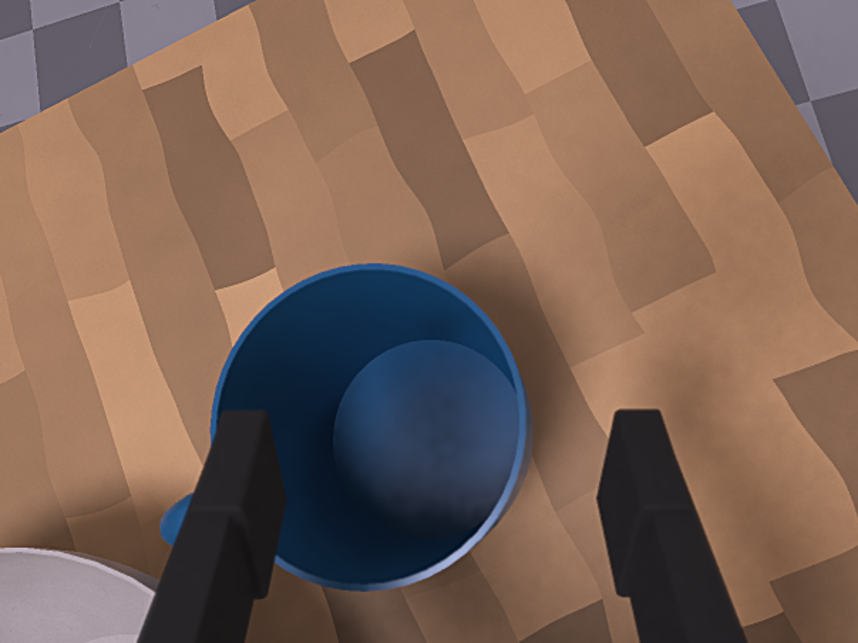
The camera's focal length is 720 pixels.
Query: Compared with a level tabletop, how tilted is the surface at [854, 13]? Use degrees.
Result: 0
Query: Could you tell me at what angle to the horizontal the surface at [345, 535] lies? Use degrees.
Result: 87
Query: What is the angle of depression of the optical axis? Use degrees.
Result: 74
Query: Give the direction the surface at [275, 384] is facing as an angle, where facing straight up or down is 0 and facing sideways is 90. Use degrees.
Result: 89
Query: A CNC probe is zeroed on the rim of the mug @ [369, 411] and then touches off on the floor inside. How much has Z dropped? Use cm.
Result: 7
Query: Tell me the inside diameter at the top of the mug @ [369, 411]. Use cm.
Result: 7
